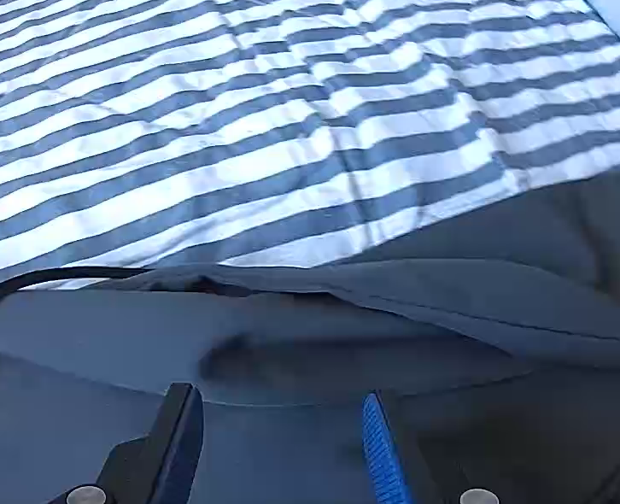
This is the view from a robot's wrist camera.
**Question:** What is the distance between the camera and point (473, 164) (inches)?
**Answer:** 9.4 inches

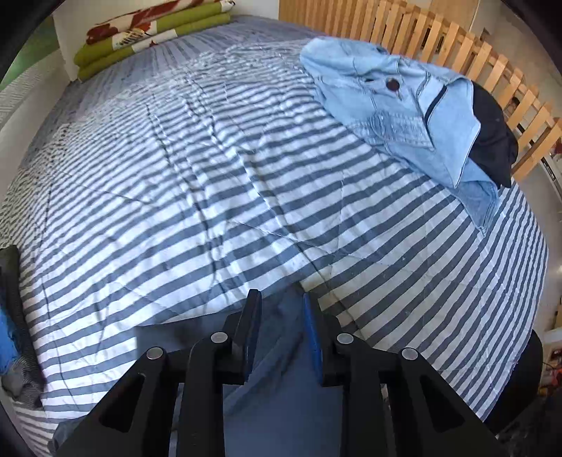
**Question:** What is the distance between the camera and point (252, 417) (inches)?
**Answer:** 5.1 inches

